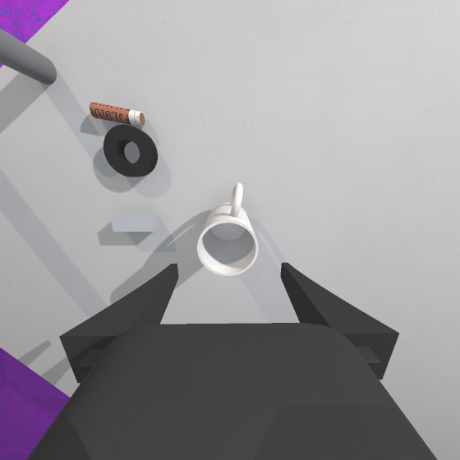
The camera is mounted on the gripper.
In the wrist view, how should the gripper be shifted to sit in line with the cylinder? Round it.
0.23 metres left / 0.19 metres up

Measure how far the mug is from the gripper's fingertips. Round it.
0.18 metres

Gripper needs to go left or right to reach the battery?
Left

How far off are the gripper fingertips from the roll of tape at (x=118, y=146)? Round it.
0.25 metres

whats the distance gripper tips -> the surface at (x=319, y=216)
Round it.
0.24 metres

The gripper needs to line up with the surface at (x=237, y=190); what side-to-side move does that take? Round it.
0.01 metres right

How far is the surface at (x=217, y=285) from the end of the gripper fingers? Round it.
0.23 metres

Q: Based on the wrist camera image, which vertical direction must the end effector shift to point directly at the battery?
Up

